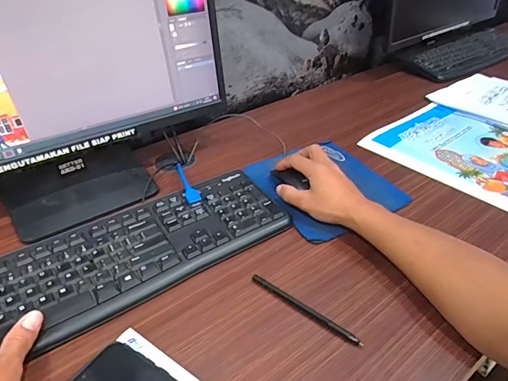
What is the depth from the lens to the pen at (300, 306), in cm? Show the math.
Opposite edges: (252, 276), (363, 345)
Real span parallel to the image plane ≈ 13.8 cm
Span in the image = sqrt((363 - 252)^2 + (345 - 276)^2) = 131 px
Focal length ≈ 390 px
Depth = focal length * real span / span in the image = 390 * 13.8 / 131 = 41.1 cm
